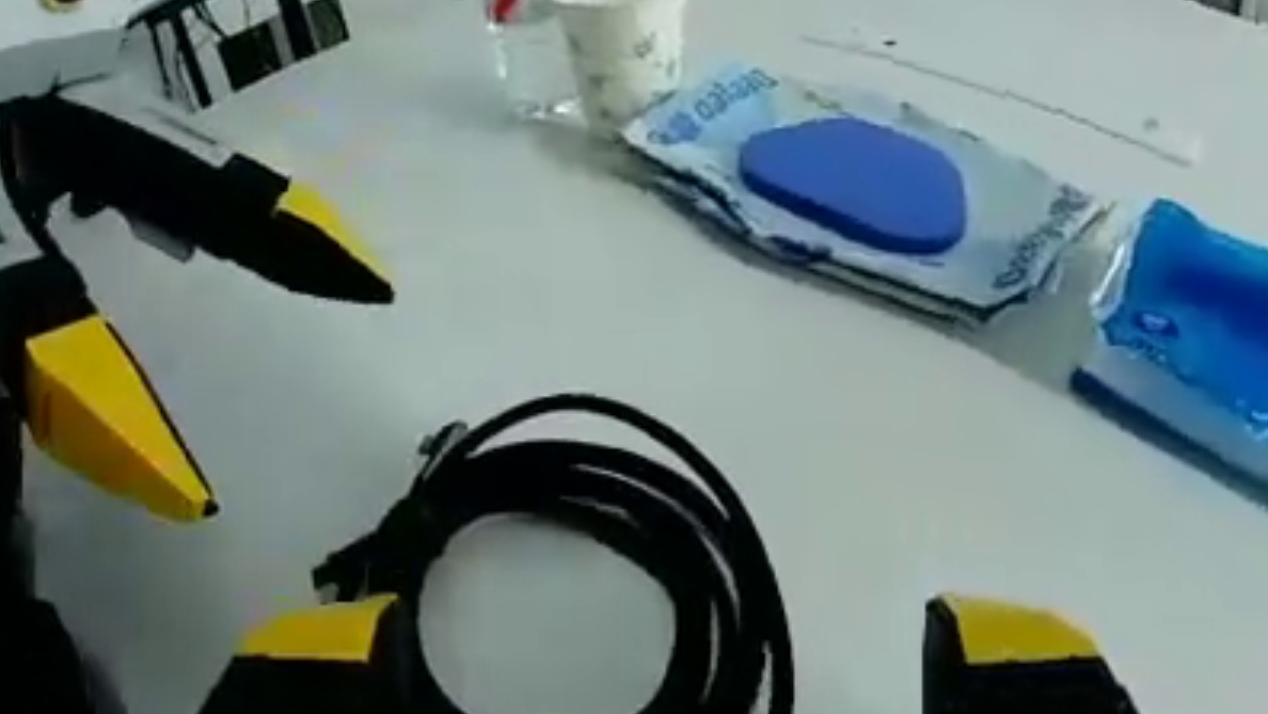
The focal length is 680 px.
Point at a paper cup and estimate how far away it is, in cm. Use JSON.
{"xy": [619, 14], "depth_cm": 31.4}
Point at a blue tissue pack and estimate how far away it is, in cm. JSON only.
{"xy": [846, 184], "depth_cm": 29.0}
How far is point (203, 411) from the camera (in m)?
0.24
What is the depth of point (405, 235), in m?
0.33
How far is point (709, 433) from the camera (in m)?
0.21
